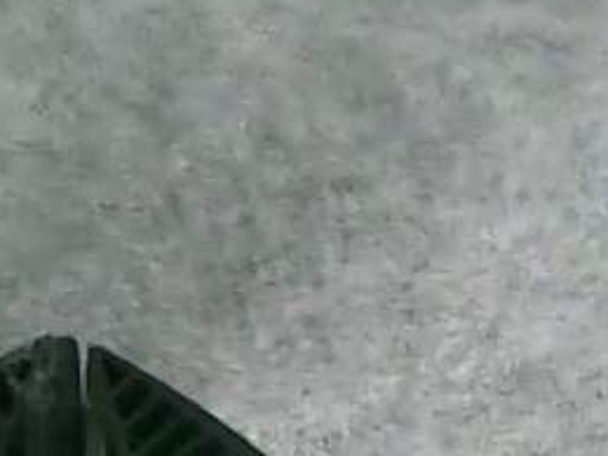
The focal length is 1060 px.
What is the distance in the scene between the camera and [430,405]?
0.783 ft

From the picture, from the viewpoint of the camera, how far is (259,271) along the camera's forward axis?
8.64 inches

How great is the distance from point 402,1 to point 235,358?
8.3 centimetres

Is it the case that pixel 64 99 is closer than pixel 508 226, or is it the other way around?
pixel 64 99

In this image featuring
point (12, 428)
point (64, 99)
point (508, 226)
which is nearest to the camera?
point (12, 428)

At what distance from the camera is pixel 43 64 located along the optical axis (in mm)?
194

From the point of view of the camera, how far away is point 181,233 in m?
0.214

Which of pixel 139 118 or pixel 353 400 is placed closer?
pixel 139 118

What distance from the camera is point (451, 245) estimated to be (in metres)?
0.221

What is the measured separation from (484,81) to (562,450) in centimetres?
9.0

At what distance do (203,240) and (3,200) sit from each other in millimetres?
41

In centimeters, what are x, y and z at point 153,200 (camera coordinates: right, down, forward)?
(-3.0, -0.5, 20.9)

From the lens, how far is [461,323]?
0.229m

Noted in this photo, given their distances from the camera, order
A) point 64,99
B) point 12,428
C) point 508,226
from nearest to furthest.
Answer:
point 12,428
point 64,99
point 508,226

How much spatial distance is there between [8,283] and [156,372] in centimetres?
3.8

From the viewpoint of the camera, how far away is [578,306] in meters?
0.231

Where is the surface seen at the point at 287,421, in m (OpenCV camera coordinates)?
(-0.004, 0.043, 0.238)

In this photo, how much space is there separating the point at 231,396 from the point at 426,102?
0.077 m

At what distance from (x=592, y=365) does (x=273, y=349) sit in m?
0.068

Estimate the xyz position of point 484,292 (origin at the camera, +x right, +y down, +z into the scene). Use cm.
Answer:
(3.7, 1.3, 22.7)

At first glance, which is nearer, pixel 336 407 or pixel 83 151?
pixel 83 151

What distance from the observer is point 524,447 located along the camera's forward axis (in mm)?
246

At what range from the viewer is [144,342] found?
0.224m
